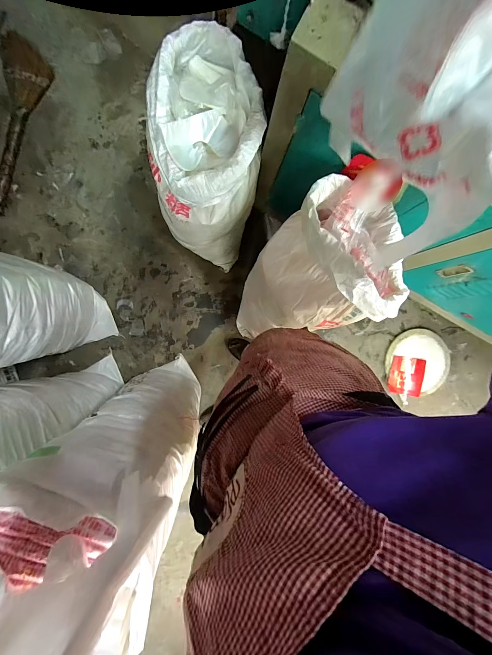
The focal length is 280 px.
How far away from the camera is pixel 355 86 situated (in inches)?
14.21

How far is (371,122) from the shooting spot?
373mm

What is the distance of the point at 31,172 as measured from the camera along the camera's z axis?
3.503 ft

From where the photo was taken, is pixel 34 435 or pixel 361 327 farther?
pixel 361 327

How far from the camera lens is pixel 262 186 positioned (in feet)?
2.843

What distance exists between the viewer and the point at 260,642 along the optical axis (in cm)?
16.2

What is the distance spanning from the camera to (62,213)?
110.0 cm

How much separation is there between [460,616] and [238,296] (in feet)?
3.604

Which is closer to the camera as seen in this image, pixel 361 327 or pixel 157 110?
pixel 157 110

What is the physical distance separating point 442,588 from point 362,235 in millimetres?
646

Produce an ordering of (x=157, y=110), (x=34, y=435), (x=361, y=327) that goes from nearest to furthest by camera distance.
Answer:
(x=157, y=110) < (x=34, y=435) < (x=361, y=327)

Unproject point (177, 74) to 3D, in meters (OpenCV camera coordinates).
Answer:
(-0.160, -0.592, 0.643)

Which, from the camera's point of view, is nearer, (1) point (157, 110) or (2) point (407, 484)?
(2) point (407, 484)

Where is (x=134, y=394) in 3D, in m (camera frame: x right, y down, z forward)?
(-0.351, 0.210, 0.867)

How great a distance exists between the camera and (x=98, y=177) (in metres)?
1.105

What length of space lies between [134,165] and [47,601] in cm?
128.7

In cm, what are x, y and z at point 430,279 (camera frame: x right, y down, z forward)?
(59.4, -15.5, 88.6)

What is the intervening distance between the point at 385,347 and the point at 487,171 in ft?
3.457

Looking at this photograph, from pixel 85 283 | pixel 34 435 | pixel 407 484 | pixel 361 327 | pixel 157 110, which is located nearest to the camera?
pixel 407 484

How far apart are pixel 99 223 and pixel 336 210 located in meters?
0.953

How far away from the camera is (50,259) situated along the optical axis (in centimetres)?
110.0

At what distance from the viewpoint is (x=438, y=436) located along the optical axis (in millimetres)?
195

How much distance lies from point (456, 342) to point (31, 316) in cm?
172.3
